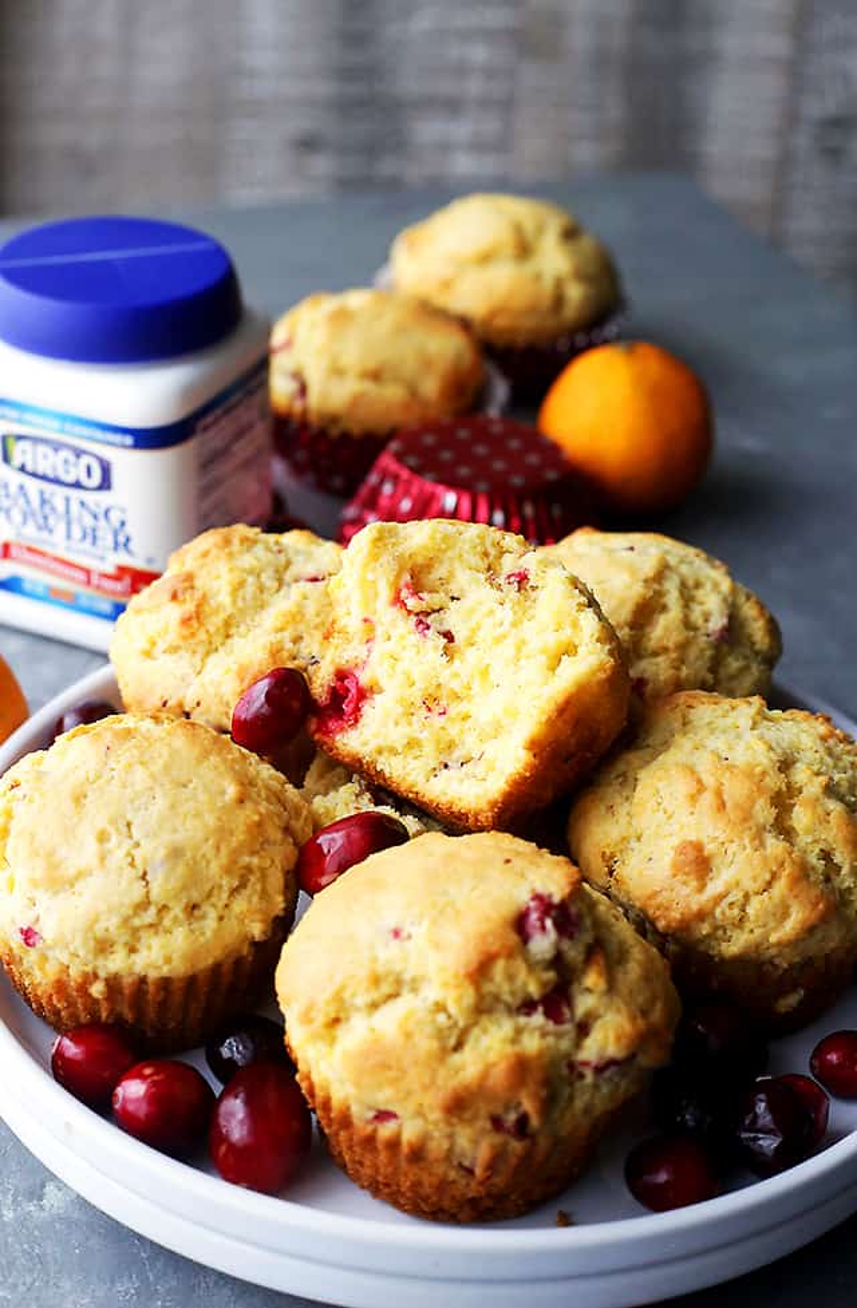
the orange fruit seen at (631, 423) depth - 74.3 cm.
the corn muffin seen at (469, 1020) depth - 43.5 cm.
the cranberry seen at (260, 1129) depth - 44.5 cm.
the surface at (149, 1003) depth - 47.0 cm.
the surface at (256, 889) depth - 47.4 cm.
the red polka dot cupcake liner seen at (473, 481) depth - 69.2 cm.
